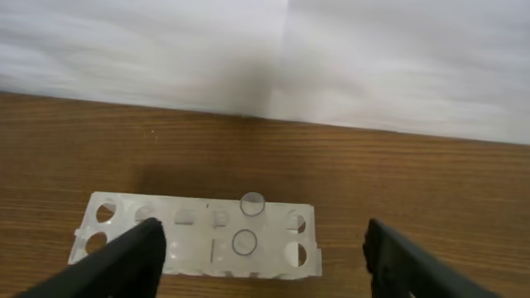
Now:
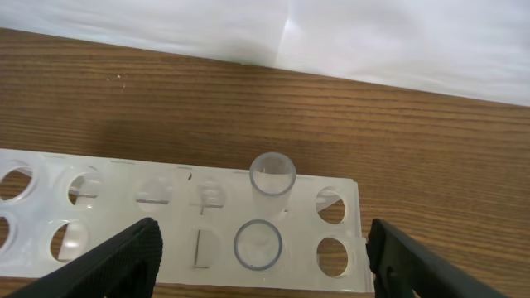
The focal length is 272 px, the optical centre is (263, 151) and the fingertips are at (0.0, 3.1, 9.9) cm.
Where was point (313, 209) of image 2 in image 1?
[283, 224]
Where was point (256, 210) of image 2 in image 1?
[246, 225]
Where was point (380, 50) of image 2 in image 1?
[344, 105]
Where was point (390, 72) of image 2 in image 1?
[355, 118]
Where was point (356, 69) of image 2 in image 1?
[329, 117]
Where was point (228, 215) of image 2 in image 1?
[230, 229]
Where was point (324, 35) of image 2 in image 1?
[301, 97]
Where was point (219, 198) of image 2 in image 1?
[225, 219]
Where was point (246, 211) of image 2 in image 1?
[241, 226]
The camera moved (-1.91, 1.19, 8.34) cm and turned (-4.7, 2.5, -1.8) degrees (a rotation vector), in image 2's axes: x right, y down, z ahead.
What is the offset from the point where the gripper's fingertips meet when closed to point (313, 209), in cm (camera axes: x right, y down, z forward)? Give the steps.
Match in image 1: (283, 224)
Lens distortion: small
Without the rotation = (283, 224) rotated by (4.7, -2.5, 1.8) degrees = (269, 201)
Disparity in x = 269 - 313 = -44 px
Pixels from centre = 269 - 263 = 6 px
Depth = (focal length * move right - pixels from centre * move ahead) / disparity = (272 * (-1.91) - 6 * 8.34) / (-44) = (-519.52 - 50.04) / (-44) = -569.56 / (-44) = 12.9 cm
Right of the camera = (x - centre x) * depth / focal length = (313 - 263) * 12.9 / 272 = 2.4 cm
Down from the camera = (y - centre y) * depth / focal length = (209 - 151) * 12.9 / 272 = 2.8 cm
Offset = (right, down, depth) - fingertips = (2.4, 2.8, 12.9) - (0.0, 3.1, 9.9) = (2.4, -0.3, 3.0) cm
Between the fingers? no
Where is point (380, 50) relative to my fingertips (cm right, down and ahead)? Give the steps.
Match in image 1: (344, 105)
Lens distortion: small
Without the rotation = (344, 105) rotated by (4.7, -2.5, 1.8) degrees = (334, 85)
Disparity in x = 334 - 380 = -46 px
Pixels from centre = 334 - 263 = 71 px
Depth = (focal length * move right - pixels from centre * move ahead) / disparity = (272 * (-1.91) - 71 * 8.34) / (-46) = (-519.52 - 592.14) / (-46) = -1111.66 / (-46) = 24.2 cm
Right of the camera = (x - centre x) * depth / focal length = (380 - 263) * 24.2 / 272 = 10.4 cm
Down from the camera = (y - centre y) * depth / focal length = (50 - 151) * 24.2 / 272 = -9.0 cm
Offset = (right, down, depth) - fingertips = (10.4, -9.0, 24.2) - (0.0, 3.1, 9.9) = (10.4, -12.1, 14.3) cm
Between the fingers? no
